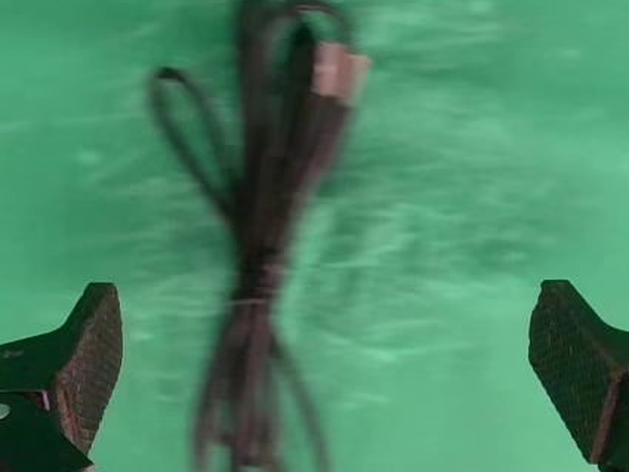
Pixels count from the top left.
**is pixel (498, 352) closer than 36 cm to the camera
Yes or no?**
yes

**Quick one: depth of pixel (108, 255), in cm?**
Looks like 17.2 cm.

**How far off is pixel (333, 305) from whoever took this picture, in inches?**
Estimated at 7.3 in.

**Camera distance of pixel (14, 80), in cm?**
Roughly 15.9 cm.

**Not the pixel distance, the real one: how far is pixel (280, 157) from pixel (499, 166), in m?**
Approximately 0.064 m.

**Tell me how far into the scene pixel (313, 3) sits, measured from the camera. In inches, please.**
Estimated at 6.6 in.

